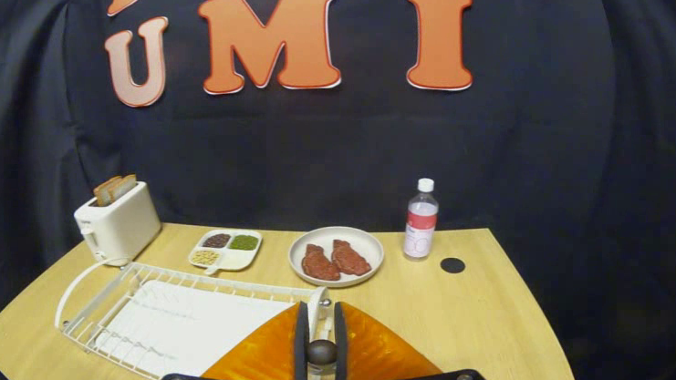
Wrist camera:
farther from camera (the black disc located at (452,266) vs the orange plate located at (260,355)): black disc
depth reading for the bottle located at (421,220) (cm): 53.2
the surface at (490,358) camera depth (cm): 32.8
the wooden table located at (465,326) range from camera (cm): 39.8
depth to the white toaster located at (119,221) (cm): 51.4
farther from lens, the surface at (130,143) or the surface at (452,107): surface at (130,143)
